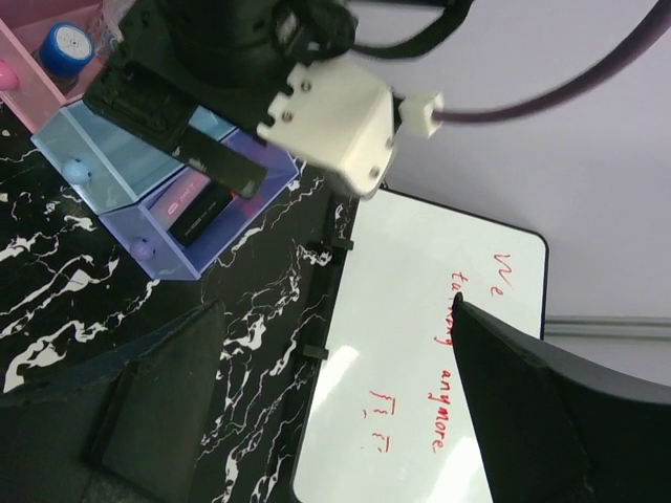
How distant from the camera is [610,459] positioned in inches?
2.41

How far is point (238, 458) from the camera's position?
0.435 metres

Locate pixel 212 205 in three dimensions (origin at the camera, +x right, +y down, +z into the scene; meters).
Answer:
(-0.128, -0.050, 0.413)

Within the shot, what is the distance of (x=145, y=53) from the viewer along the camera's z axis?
20.4cm

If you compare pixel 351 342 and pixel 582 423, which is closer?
pixel 582 423

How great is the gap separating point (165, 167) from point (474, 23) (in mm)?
382

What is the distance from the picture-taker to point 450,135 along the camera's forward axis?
58.2cm

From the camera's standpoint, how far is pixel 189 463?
115 mm

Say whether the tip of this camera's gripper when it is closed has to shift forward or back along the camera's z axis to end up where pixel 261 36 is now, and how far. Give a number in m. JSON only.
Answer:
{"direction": "forward", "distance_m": 0.021}

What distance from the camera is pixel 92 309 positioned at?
0.341 m

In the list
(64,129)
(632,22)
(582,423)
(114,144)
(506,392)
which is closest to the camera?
(582,423)

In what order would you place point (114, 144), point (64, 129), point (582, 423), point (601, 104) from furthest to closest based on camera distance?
point (601, 104), point (114, 144), point (64, 129), point (582, 423)

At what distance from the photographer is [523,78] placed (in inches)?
19.12

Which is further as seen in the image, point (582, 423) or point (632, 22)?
point (632, 22)

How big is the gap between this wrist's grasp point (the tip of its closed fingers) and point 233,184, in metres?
0.120

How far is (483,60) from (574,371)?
1.662 ft

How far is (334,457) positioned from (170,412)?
0.426m

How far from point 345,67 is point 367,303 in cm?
36.3

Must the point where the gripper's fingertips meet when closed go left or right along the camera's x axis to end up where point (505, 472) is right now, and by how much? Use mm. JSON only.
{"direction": "right", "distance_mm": 43}

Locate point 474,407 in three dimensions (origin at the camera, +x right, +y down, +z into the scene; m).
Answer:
(0.040, 0.045, 0.122)

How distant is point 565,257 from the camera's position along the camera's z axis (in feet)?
2.023

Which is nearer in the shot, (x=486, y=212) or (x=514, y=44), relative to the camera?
(x=514, y=44)

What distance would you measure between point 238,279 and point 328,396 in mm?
180

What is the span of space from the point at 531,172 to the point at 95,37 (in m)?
0.518

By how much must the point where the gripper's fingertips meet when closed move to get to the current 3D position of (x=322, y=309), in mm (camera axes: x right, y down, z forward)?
(-21, 52, 400)

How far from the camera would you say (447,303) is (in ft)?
1.828

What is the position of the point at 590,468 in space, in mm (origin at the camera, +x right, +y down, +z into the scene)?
(41, 35, 66)
